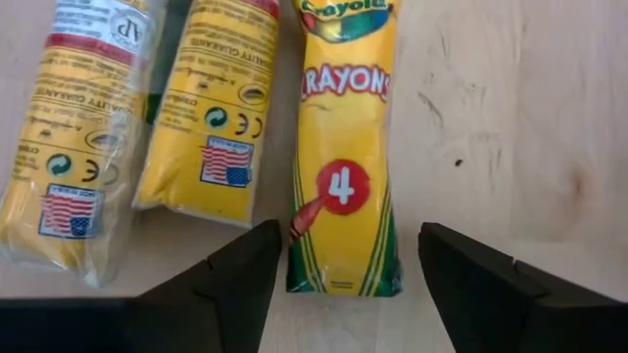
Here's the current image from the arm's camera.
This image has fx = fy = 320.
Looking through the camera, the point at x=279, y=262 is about four inches away.
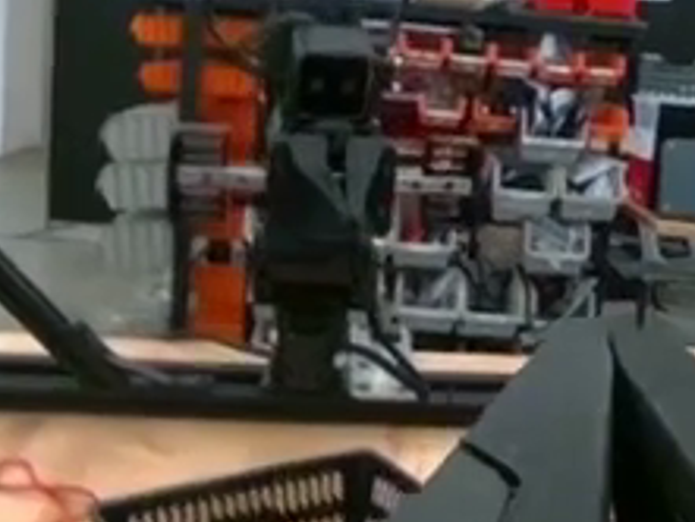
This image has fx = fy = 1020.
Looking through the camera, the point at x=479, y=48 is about ninety-two inches away.
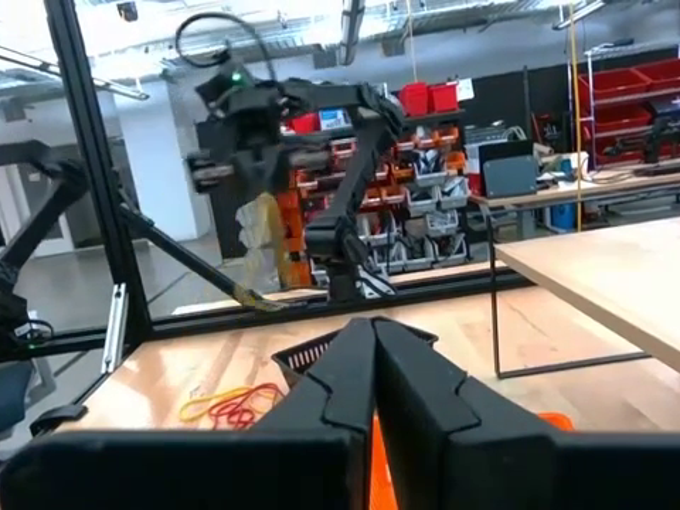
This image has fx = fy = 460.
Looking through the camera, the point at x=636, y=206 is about one hundred thirty-three inches away.
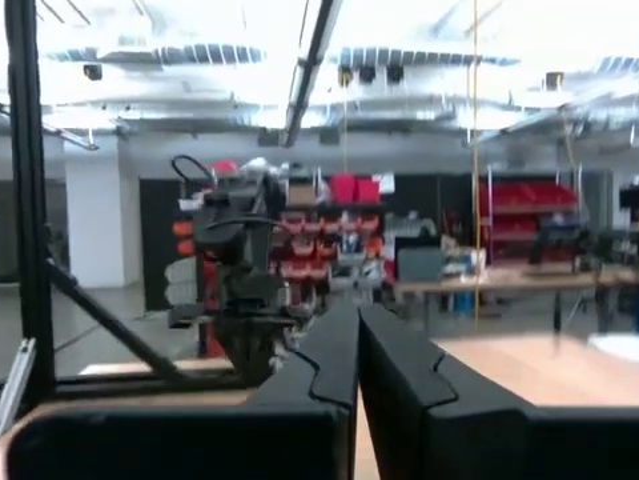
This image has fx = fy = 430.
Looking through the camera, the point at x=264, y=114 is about one hundred seventy-eight inches away.
